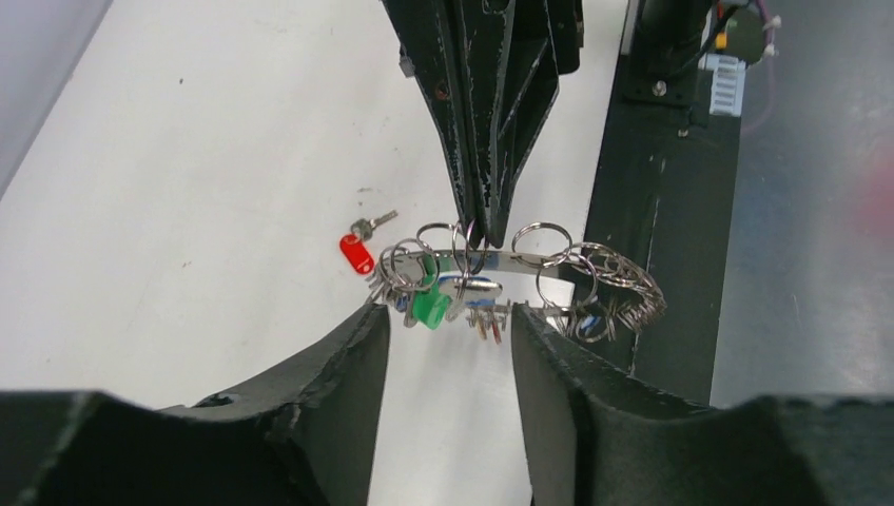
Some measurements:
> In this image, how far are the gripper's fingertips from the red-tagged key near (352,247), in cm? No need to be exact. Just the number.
34
